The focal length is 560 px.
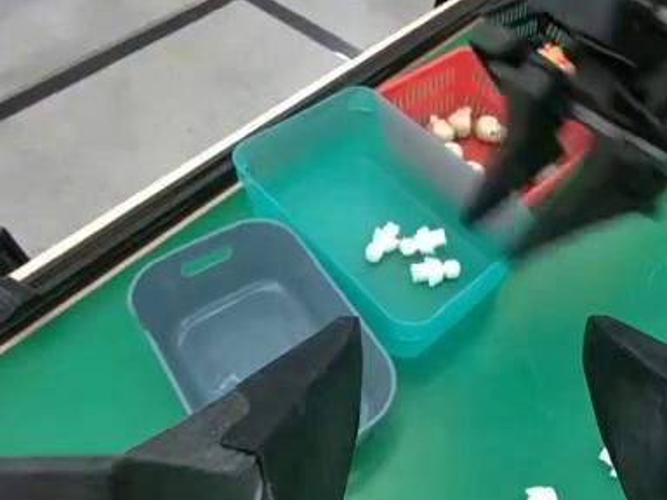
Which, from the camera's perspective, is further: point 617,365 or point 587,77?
point 587,77

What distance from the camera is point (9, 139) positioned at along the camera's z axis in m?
1.69

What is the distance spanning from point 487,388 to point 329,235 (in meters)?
0.16

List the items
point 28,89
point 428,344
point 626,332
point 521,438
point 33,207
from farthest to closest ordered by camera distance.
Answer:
point 28,89
point 33,207
point 428,344
point 521,438
point 626,332

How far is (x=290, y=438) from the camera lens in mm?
69

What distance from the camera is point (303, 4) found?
2.13m

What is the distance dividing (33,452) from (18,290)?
0.325 ft

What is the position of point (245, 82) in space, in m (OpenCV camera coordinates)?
(-0.270, -0.533, 1.852)

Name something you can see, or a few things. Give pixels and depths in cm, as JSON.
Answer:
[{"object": "teal bin", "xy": [303, 190], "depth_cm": 45.6}, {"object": "red bin", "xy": [454, 117], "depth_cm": 49.1}]

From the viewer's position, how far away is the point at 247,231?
0.37 m

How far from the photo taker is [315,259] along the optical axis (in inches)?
13.84

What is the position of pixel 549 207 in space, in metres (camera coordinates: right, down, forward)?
(0.103, -0.020, 0.255)

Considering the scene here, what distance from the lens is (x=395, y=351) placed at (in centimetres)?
36.0

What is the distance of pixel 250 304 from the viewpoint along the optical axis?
39.7cm

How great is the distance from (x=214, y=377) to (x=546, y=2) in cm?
28.5

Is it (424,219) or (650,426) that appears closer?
(650,426)

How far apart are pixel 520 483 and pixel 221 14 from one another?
206.2cm

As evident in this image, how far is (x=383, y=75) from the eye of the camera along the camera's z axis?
0.53 m
